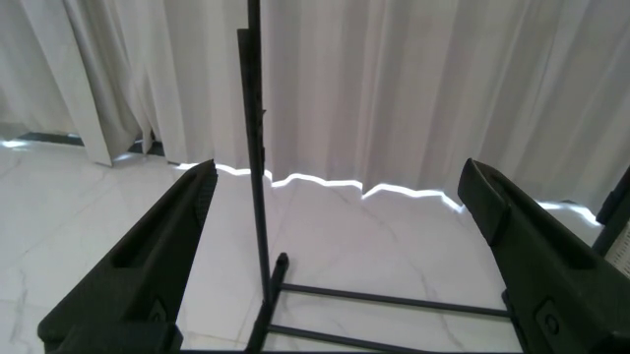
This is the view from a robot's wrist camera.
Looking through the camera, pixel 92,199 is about 1.32 meters away.
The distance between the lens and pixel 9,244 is 1.09 meters.
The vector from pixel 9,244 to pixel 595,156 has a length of 2.27 meters.
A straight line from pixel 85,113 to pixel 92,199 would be 0.41 meters long.
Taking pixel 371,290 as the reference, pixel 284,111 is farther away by 0.39 meters.
